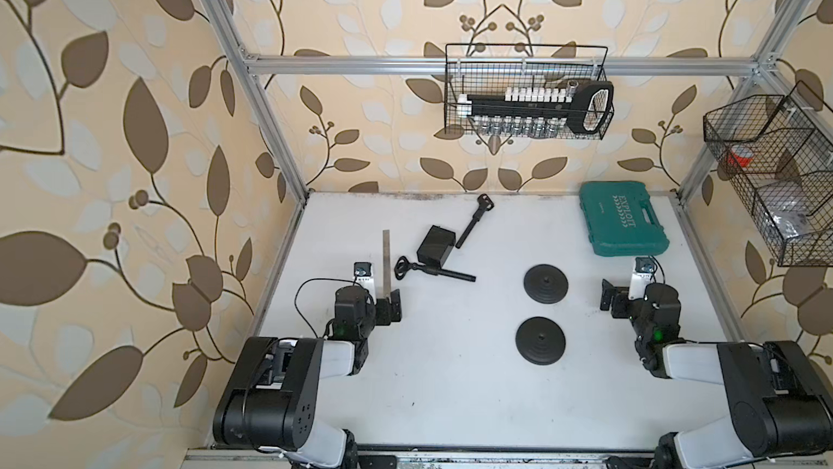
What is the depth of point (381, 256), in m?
1.076
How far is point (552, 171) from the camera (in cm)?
120.3
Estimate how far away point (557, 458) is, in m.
0.780
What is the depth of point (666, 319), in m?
0.721
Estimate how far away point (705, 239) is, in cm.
118.1
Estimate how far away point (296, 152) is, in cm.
115.3
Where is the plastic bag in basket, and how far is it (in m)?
(787, 213), 0.753 m
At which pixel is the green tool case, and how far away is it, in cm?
(619, 218), 110.1 cm
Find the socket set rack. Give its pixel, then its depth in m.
(586, 108), 0.856 m
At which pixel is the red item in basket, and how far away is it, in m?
(739, 155), 0.895 m
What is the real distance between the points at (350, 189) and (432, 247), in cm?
37.9
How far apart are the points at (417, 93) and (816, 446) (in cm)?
96.4
